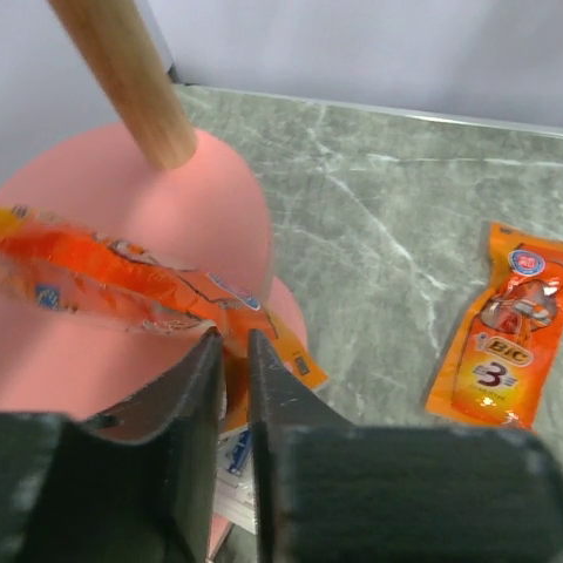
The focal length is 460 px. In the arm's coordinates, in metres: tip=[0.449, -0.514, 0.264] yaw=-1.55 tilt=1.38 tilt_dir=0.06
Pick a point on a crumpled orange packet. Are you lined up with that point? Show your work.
Crumpled orange packet: at (93, 276)
Where the gripper would land if lowered straight down: (237, 341)
Offset right in the picture ~ -0.055 m
Offset up in the picture ~ 0.028 m
Picture right, in the arm's axes = (cos(yaw), sin(yaw)) = (cos(-1.55), sin(-1.55)) = (0.021, -1.000)
Picture up, in the arm's axes = (-sin(yaw), cos(yaw)) = (1.000, 0.021)
Move = offset right * picture right + offset up * picture up = -0.055 * (0.021, -1.000) + 0.028 * (1.000, 0.021) = (0.027, 0.056) m
Goal = tip + move = (0.449, -0.514) + (0.027, 0.056) = (0.476, -0.458) m
Length of the move = sqrt(0.027**2 + 0.056**2) = 0.062 m
Lined up (within 0.02 m)? 0.062 >= 0.02, so no
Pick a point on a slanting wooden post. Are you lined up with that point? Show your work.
Slanting wooden post: at (121, 70)
Where the gripper would land if lowered straight down: (237, 341)
Offset right in the picture ~ -0.048 m
Offset up in the picture ~ 0.115 m
Picture right, in the arm's axes = (cos(yaw), sin(yaw)) = (cos(-1.55), sin(-1.55)) = (0.021, -1.000)
Picture up, in the arm's axes = (-sin(yaw), cos(yaw)) = (1.000, 0.021)
Move = offset right * picture right + offset up * picture up = -0.048 * (0.021, -1.000) + 0.115 * (1.000, 0.021) = (0.114, 0.050) m
Goal = tip + move = (0.449, -0.514) + (0.114, 0.050) = (0.563, -0.464) m
Length of the move = sqrt(0.114**2 + 0.050**2) = 0.124 m
Lined up (within 0.02 m)? 0.124 >= 0.02, so no
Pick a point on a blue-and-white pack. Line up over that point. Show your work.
Blue-and-white pack: at (238, 450)
Where the gripper would land if lowered straight down: (237, 341)
Offset right in the picture ~ -0.050 m
Offset up in the picture ~ -0.003 m
Picture right, in the arm's axes = (cos(yaw), sin(yaw)) = (cos(-1.55), sin(-1.55)) = (0.021, -1.000)
Picture up, in the arm's axes = (-sin(yaw), cos(yaw)) = (1.000, 0.021)
Move = offset right * picture right + offset up * picture up = -0.050 * (0.021, -1.000) + (-0.003) * (1.000, 0.021) = (-0.004, 0.050) m
Goal = tip + move = (0.449, -0.514) + (-0.004, 0.050) = (0.445, -0.464) m
Length of the move = sqrt((-0.004)**2 + 0.050**2) = 0.050 m
Lined up to begin with (within 0.02 m)? 0.050 >= 0.02, so no
